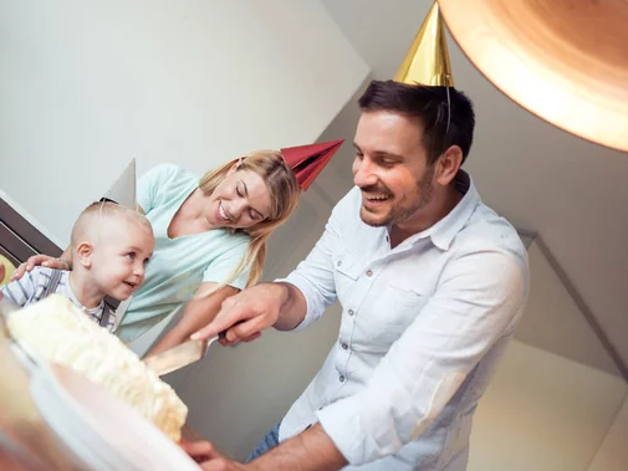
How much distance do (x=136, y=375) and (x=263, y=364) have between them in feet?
2.37

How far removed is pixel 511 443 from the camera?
171cm

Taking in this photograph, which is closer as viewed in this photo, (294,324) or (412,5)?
(294,324)

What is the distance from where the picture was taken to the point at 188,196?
1.09 m

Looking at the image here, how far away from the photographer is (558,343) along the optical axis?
5.32ft

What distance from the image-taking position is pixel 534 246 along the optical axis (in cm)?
147

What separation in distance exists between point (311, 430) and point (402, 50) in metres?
0.85

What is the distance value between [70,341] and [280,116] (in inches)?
29.8

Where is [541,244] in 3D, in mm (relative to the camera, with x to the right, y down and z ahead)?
(444, 17, 1463)

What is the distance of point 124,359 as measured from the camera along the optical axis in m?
0.68

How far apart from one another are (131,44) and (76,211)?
0.28 meters

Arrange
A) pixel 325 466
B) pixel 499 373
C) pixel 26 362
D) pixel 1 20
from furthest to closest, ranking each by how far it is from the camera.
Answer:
1. pixel 499 373
2. pixel 1 20
3. pixel 325 466
4. pixel 26 362

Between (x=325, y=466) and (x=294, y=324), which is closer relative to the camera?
(x=325, y=466)

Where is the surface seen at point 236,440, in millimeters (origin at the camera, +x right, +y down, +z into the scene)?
(-134, 357, 1292)

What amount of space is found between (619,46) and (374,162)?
404mm

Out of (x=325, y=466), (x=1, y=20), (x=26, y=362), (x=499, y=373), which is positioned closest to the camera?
(x=26, y=362)

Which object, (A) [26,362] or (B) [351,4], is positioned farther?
(B) [351,4]

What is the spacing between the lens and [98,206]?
39.4 inches

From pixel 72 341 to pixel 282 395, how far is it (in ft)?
2.55

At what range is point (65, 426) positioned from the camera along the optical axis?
0.46m

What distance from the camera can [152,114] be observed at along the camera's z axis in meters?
1.15

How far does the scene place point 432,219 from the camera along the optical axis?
1008 millimetres

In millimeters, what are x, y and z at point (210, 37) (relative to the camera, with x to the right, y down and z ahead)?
(-174, -332, 1250)
